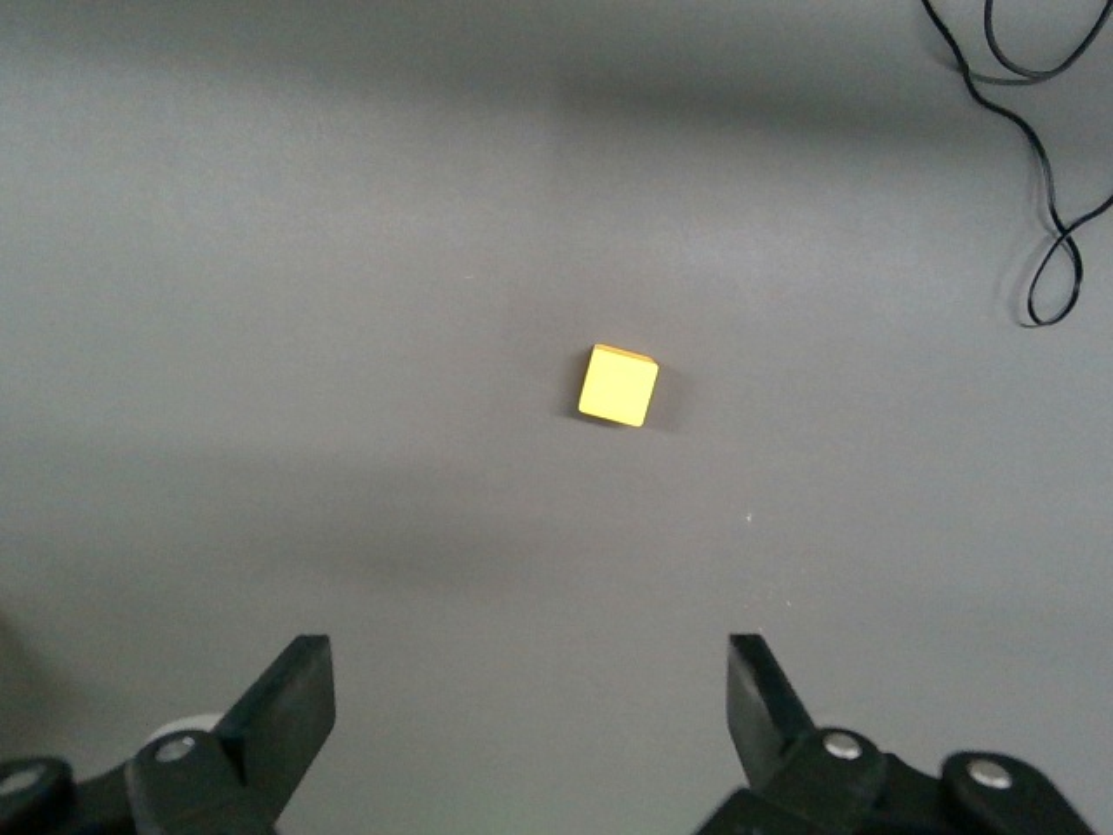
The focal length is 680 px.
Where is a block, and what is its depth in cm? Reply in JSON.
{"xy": [621, 385], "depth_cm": 51.0}
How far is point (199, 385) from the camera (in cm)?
57.5
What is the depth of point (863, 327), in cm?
54.4
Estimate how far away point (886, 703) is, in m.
0.602
